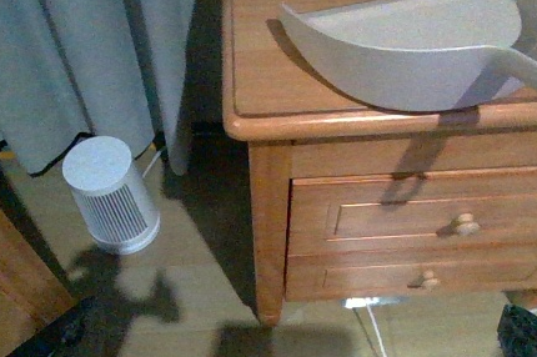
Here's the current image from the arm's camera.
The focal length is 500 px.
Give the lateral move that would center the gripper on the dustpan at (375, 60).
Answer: Right by 7.1 cm
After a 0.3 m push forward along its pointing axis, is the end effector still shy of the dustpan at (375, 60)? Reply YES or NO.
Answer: NO
